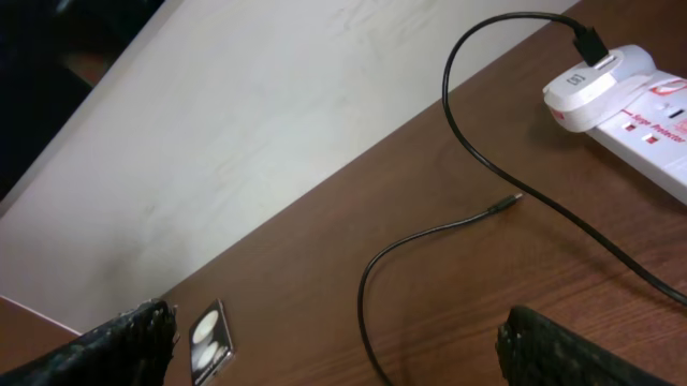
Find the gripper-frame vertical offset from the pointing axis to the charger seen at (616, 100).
2.5 cm up
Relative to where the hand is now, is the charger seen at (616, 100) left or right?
Right
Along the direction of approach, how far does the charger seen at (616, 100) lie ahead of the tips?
20.4 cm
